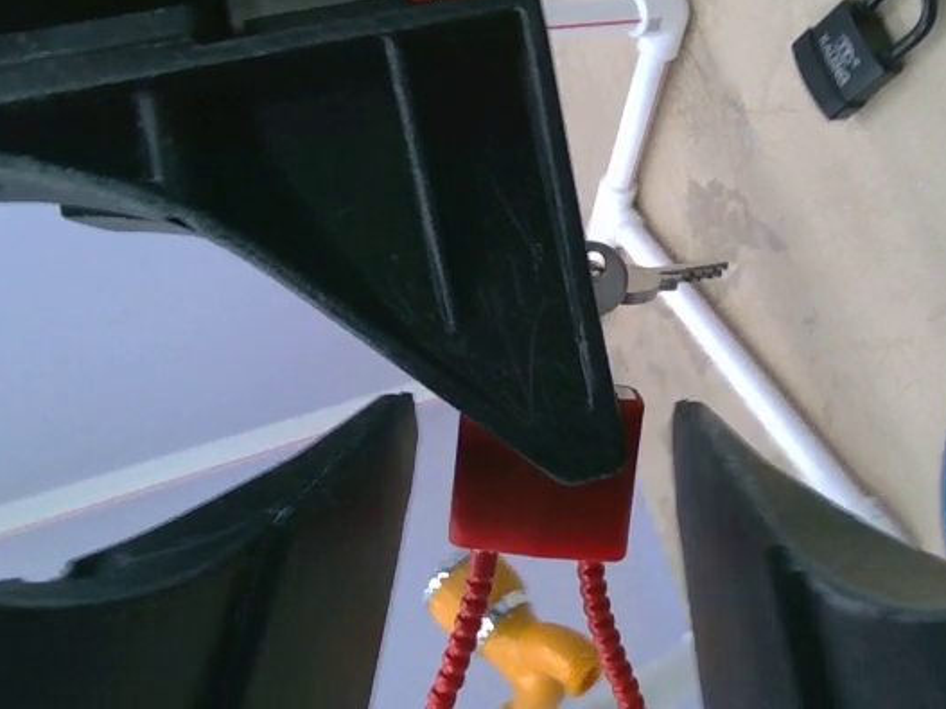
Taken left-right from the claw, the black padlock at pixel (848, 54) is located 161 millimetres right.
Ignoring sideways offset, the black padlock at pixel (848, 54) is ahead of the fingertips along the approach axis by 309 millimetres.
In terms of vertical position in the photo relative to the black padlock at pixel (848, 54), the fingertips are further down.
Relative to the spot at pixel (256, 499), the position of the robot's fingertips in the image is higher.
